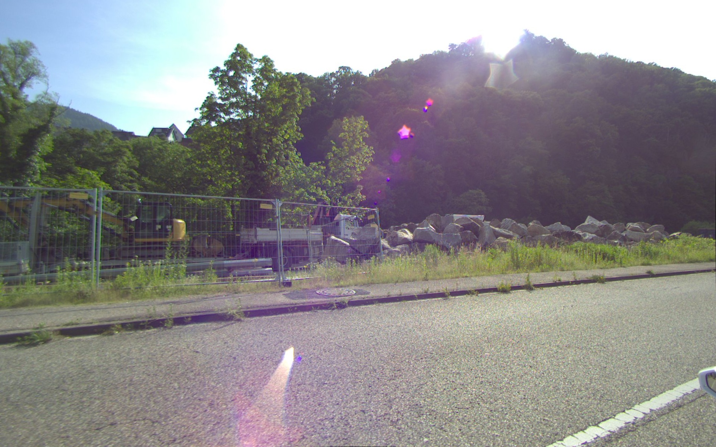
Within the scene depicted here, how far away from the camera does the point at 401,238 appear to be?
1371 centimetres

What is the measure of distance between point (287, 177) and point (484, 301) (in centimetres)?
2327

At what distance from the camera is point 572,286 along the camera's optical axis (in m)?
9.05

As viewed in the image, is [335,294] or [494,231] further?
[494,231]

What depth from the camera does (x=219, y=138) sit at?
84.0ft

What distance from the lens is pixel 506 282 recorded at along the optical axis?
27.9 ft

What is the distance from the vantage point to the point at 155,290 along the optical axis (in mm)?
6872

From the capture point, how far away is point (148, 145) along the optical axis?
66262 mm

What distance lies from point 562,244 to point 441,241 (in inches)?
231

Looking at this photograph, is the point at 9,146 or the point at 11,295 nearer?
the point at 11,295

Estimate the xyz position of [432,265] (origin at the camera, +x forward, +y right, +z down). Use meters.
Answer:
(10.99, 2.14, 1.13)

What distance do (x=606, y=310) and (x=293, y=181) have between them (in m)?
27.7

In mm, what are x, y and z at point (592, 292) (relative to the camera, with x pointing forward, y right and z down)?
(8284, 5219, 1444)

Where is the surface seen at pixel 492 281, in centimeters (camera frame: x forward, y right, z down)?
(892, 321, 130)

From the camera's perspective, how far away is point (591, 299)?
760 centimetres

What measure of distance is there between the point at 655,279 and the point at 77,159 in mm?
66539

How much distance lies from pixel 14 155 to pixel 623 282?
29.2 m

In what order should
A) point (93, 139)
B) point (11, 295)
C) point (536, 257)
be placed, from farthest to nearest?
point (93, 139), point (536, 257), point (11, 295)

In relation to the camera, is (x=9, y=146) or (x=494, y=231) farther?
(x=9, y=146)

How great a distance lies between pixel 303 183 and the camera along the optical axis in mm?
31982

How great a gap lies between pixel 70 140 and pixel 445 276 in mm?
61788

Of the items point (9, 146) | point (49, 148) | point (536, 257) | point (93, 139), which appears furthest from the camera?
point (93, 139)

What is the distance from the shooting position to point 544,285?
9130 millimetres
